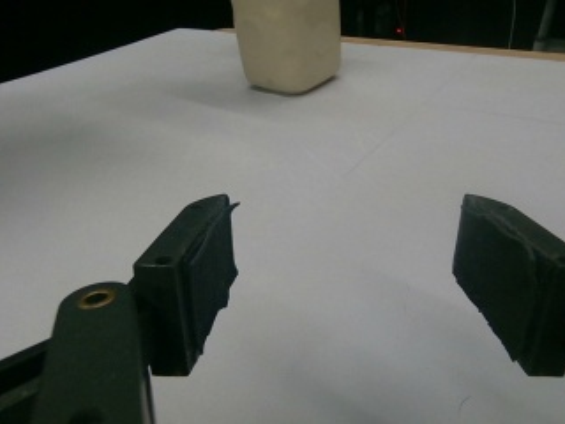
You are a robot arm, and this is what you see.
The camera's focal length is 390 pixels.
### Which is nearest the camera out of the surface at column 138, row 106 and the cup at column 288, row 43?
The cup at column 288, row 43 is the nearer one.

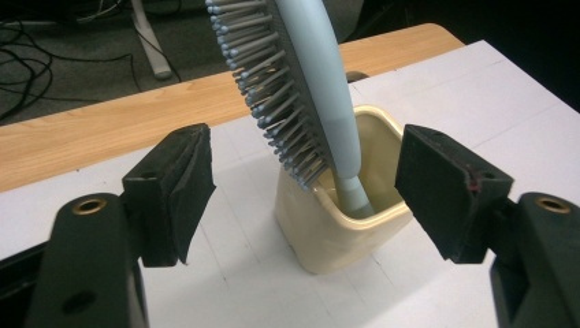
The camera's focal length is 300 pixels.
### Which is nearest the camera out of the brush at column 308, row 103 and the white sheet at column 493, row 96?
The brush is the nearer one.

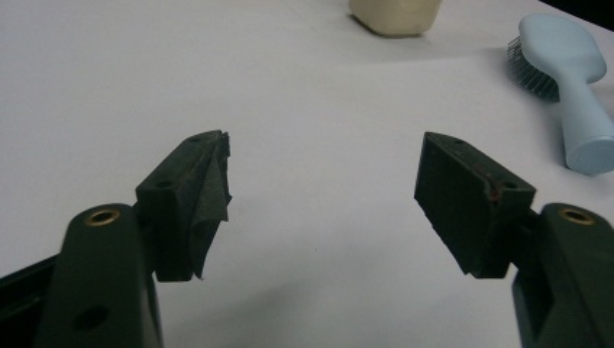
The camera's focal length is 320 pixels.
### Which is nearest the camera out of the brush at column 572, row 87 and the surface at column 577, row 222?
The surface at column 577, row 222 is the nearer one.

